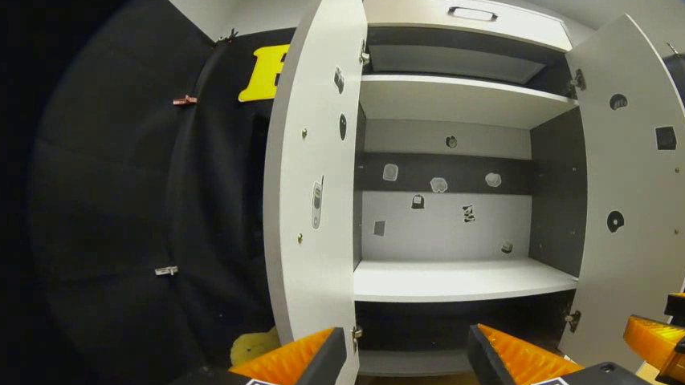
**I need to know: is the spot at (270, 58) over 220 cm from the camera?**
no

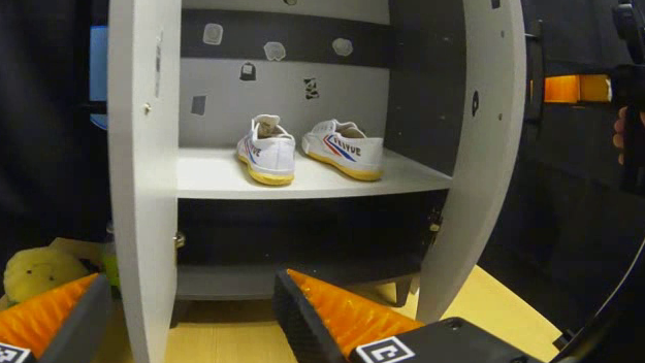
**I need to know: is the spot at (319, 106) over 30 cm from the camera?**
yes

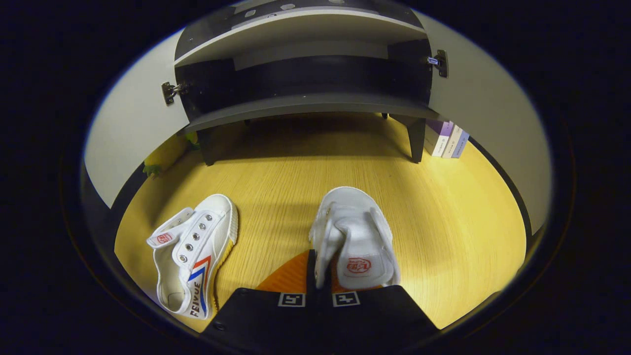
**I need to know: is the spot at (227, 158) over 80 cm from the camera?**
no

